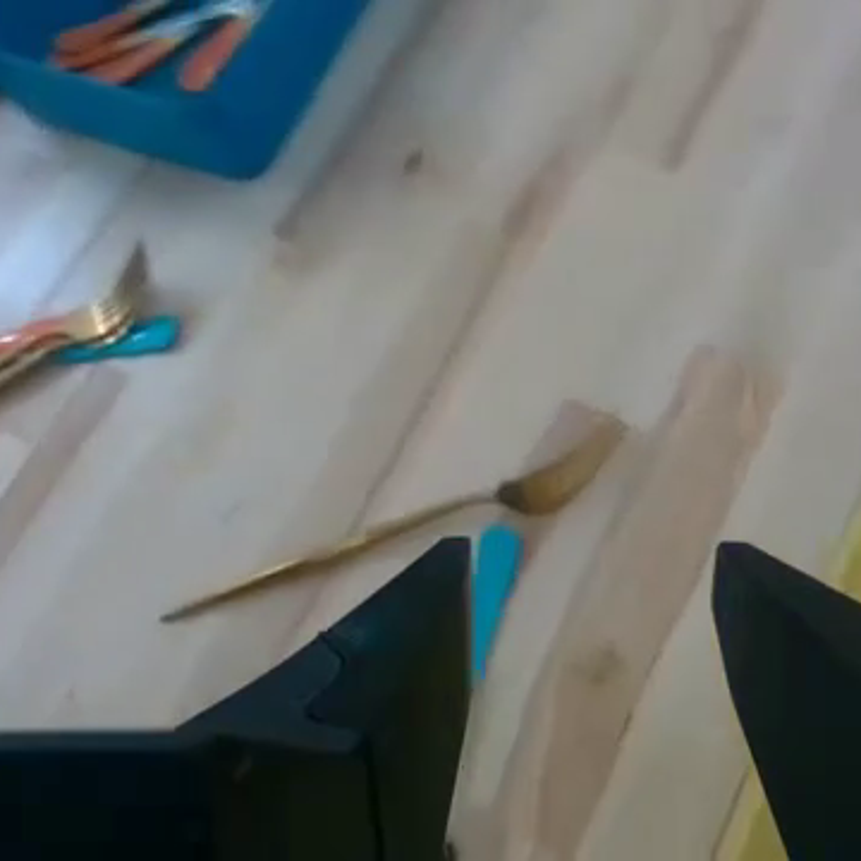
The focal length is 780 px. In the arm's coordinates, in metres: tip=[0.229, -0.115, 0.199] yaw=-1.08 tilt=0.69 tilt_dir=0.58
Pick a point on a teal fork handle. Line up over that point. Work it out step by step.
Teal fork handle: at (493, 582)
Where the gripper would land: (592, 660)
Error right in the image ≈ -0.041 m
Error up in the image ≈ 0.032 m
Image right, in the arm's axes = (cos(yaw), sin(yaw)) = (cos(-1.08), sin(-1.08)) = (0.471, -0.882)
Image up, in the arm's axes = (-sin(yaw), cos(yaw)) = (0.882, 0.471)
Move = error right × image right + error up × image up = -0.041 × (0.471, -0.882) + 0.032 × (0.882, 0.471) = (0.009, 0.051) m
Goal = tip + move = (0.229, -0.115) + (0.009, 0.051) = (0.238, -0.064) m
Distance to move = √(0.009² + 0.051²) = 0.052 m
Lined up before moving (within 0.02 m)? 0.052 ≥ 0.02, so no
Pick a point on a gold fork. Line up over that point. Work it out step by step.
Gold fork: at (381, 527)
Where the gripper would land: (592, 660)
Error right in the image ≈ -0.091 m
Error up in the image ≈ 0.057 m
Image right, in the arm's axes = (cos(yaw), sin(yaw)) = (cos(-1.08), sin(-1.08)) = (0.471, -0.882)
Image up, in the arm's axes = (-sin(yaw), cos(yaw)) = (0.882, 0.471)
Move = error right × image right + error up × image up = -0.091 × (0.471, -0.882) + 0.057 × (0.882, 0.471) = (0.007, 0.107) m
Goal = tip + move = (0.229, -0.115) + (0.007, 0.107) = (0.236, -0.008) m
Distance to move = √(0.007² + 0.107²) = 0.107 m
Lined up before moving (within 0.02 m)? 0.107 ≥ 0.02, so no
